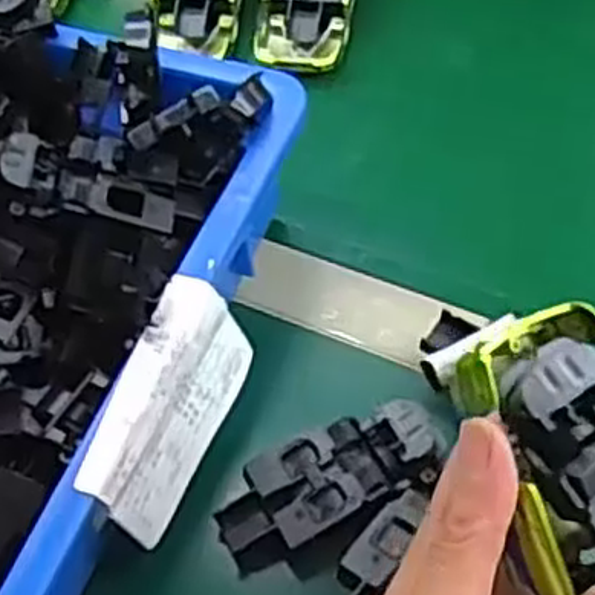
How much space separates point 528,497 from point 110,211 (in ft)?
0.76

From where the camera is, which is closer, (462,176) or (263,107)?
(263,107)

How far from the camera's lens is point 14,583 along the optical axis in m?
0.35

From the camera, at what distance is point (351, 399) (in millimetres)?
487

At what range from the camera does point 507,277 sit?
51.5 centimetres

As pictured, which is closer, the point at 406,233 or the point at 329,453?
the point at 329,453

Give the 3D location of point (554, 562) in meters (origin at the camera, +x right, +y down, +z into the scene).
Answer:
(0.072, 0.074, 0.284)

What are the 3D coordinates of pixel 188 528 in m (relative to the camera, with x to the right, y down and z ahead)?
(-0.048, 0.101, 0.443)

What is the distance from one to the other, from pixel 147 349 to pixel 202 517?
0.294 feet

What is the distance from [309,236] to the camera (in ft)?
1.75

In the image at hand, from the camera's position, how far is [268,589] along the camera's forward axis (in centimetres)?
42.6

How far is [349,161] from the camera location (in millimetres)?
564

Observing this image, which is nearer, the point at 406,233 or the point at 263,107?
the point at 263,107

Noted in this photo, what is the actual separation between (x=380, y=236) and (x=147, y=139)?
0.14 metres

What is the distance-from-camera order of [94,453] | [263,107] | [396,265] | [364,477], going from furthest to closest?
[396,265] > [263,107] > [364,477] > [94,453]

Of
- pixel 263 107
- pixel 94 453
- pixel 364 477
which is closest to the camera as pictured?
pixel 94 453

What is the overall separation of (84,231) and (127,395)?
0.09 metres

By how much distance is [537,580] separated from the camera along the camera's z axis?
290 millimetres

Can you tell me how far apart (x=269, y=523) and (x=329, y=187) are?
8.06 inches

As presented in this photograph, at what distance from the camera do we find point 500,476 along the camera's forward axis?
0.28 meters

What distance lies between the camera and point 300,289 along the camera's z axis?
509mm

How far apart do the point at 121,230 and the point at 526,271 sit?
20.6 centimetres

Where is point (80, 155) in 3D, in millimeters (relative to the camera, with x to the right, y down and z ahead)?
(-97, -63, 451)
